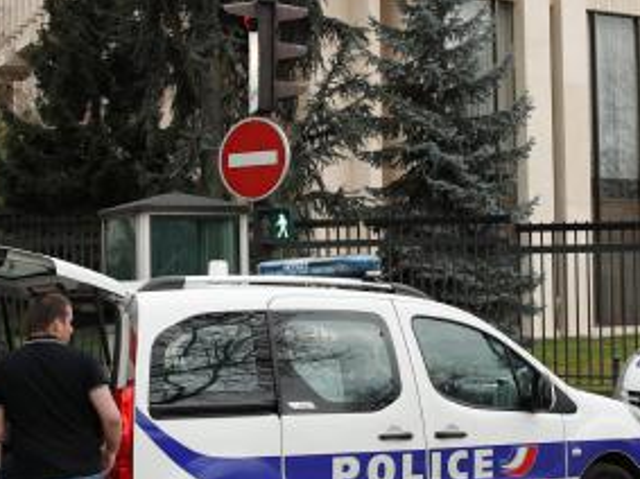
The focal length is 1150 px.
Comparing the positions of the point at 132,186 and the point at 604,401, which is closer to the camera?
the point at 604,401

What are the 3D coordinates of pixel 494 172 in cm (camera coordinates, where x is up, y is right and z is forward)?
(126, 329, 2158)

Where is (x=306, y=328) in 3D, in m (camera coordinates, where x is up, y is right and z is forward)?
(-0.46, -0.07, 5.99)

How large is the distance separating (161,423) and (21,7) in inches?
1903

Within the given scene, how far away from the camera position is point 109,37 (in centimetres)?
1955

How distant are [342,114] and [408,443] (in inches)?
497

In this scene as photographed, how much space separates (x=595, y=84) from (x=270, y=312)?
26.5m

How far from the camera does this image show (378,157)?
70.4 feet

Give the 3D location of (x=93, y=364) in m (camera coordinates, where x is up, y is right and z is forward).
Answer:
(-0.54, -0.98, 5.00)

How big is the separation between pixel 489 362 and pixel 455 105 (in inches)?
604

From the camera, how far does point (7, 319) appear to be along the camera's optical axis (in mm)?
6990

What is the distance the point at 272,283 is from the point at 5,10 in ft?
160

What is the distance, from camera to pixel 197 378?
562cm

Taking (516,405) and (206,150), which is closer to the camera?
(516,405)

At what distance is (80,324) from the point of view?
5.85 meters

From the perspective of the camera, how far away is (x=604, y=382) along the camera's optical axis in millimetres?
13773

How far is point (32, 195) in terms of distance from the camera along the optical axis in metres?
19.4

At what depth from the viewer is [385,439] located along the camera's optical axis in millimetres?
6016

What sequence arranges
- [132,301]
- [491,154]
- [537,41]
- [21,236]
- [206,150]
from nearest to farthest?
[132,301] < [21,236] < [206,150] < [491,154] < [537,41]

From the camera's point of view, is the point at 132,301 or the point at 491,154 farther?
the point at 491,154

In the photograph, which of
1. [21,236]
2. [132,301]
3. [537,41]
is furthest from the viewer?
[537,41]

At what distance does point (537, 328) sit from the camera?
26322 millimetres

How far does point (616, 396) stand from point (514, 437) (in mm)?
2598
